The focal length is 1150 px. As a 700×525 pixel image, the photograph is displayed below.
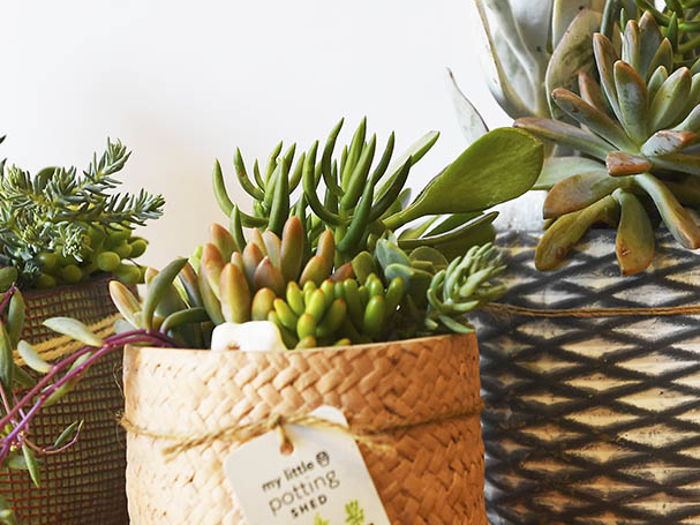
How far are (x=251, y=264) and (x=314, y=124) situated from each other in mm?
408

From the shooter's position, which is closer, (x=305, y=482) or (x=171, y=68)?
(x=305, y=482)

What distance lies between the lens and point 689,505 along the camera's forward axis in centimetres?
76

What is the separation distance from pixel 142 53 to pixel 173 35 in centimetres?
3

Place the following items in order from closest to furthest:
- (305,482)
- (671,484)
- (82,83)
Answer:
1. (305,482)
2. (671,484)
3. (82,83)

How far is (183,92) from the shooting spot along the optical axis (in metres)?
1.05

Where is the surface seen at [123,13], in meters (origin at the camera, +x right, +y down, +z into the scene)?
(-0.21, -0.23, 1.05)

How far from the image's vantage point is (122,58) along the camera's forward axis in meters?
1.05

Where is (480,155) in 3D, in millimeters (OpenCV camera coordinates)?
(82, -68, 728)

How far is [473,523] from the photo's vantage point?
0.69 metres

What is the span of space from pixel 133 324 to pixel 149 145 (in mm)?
388

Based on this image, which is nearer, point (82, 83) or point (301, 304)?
point (301, 304)

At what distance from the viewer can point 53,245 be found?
30.2 inches

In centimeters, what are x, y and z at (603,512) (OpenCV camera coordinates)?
(17, 17, 77)

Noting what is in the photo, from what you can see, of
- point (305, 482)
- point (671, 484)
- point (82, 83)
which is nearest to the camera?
point (305, 482)

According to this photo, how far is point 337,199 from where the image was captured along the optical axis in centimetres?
74

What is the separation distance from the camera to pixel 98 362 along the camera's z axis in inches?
32.4

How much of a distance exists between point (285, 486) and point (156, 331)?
124 mm

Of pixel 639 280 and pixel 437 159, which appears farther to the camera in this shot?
pixel 437 159

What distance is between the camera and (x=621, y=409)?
2.50 ft

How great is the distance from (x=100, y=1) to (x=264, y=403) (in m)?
0.55

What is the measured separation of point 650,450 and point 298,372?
266 mm

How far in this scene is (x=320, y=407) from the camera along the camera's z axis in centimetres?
63
